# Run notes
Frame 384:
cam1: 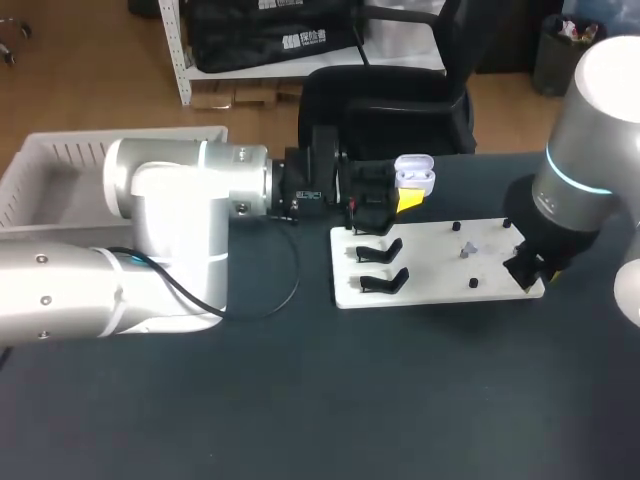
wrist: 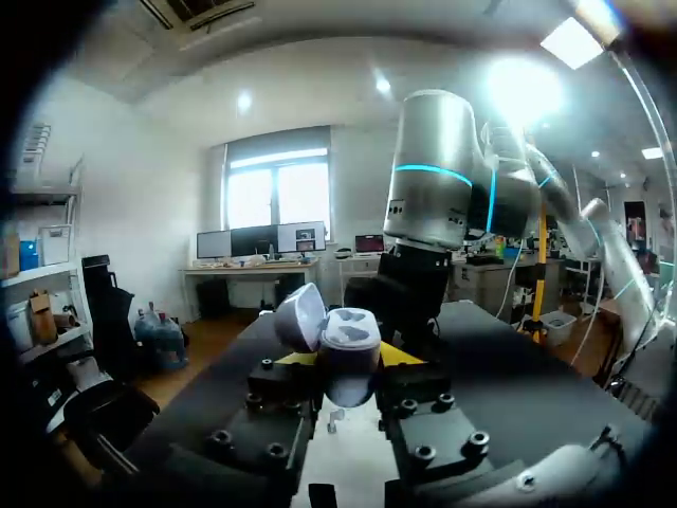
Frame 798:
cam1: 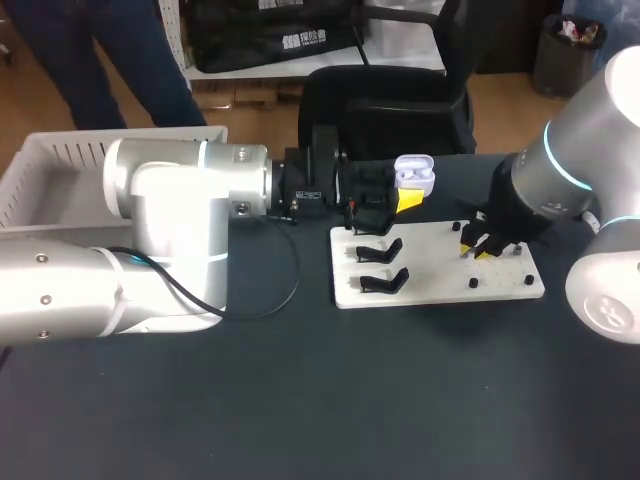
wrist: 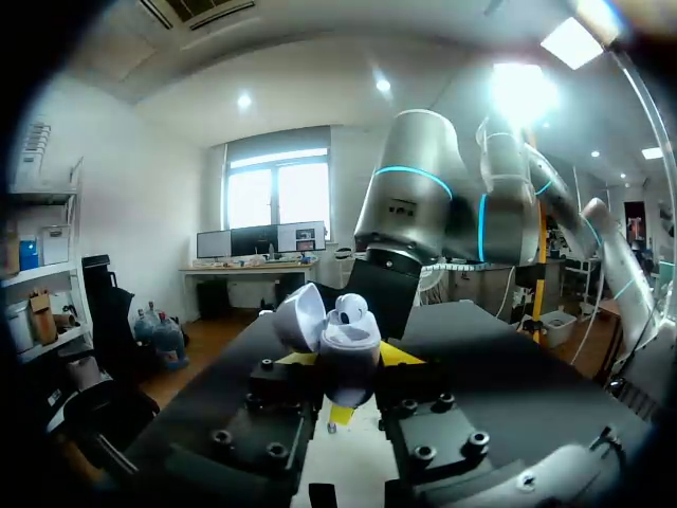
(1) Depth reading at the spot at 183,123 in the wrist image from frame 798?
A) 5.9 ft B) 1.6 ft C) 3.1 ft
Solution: A)
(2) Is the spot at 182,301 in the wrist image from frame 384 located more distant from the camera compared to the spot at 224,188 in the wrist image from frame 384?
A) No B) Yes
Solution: A)
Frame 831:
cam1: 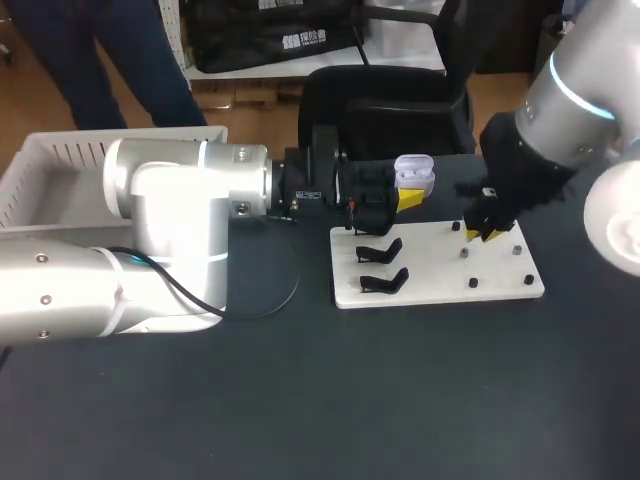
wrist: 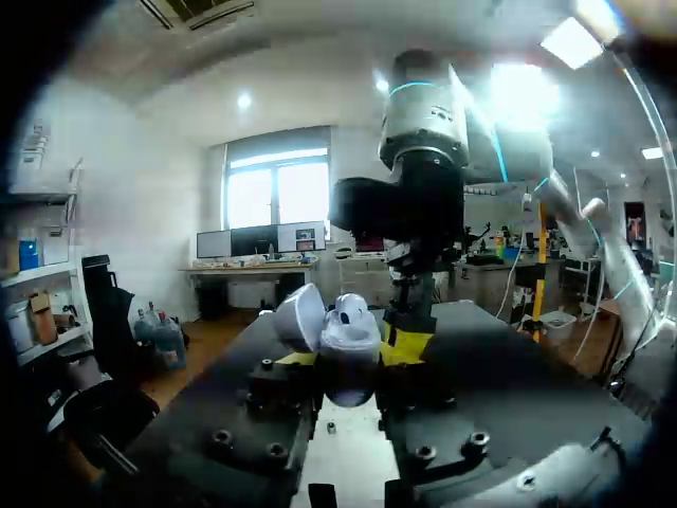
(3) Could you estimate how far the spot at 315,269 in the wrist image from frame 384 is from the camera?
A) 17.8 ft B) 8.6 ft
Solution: B)
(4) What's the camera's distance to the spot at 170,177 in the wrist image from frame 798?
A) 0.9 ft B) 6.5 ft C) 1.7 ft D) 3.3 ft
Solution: B)
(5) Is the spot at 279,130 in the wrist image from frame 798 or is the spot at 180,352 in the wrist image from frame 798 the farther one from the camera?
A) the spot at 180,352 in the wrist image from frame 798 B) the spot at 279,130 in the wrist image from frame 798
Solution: B)
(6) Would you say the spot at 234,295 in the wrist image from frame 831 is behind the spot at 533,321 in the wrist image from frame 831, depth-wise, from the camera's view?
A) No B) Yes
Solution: B)
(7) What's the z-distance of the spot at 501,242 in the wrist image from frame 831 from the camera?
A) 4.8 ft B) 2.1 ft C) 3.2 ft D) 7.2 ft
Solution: A)
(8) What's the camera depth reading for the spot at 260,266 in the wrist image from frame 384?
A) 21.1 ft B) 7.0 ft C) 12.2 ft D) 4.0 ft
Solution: B)
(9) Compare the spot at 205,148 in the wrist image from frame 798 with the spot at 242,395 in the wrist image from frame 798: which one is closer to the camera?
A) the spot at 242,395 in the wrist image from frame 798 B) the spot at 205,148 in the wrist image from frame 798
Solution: A)
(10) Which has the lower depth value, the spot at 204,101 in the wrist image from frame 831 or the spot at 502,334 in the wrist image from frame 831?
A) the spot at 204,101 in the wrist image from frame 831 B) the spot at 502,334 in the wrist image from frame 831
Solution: B)
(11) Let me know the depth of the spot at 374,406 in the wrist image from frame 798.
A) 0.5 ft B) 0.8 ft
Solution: B)
